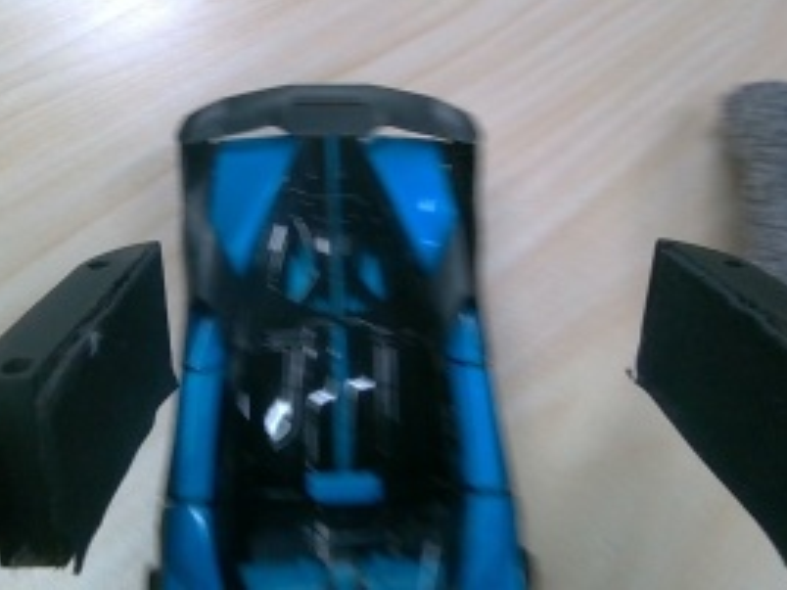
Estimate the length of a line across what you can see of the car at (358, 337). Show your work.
Physical size ≈ 6.0 cm
Opposite edges: (186, 337), (483, 337)
Size in the image = 483 - 186 = 297 px
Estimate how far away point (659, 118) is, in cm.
19.4
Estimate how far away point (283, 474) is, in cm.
11.4
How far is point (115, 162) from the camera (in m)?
0.18
